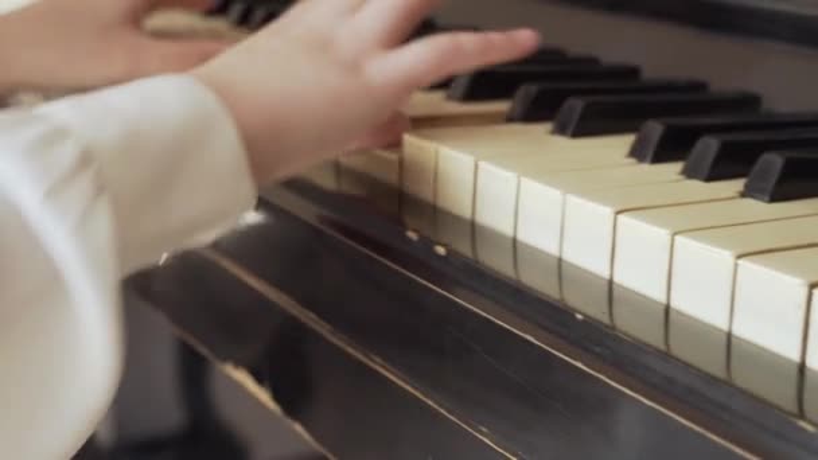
Work out how far the black piano key @ x=645, y=110 is from the camera's viewpoint. Answer in centimeters. 68.4 centimetres.
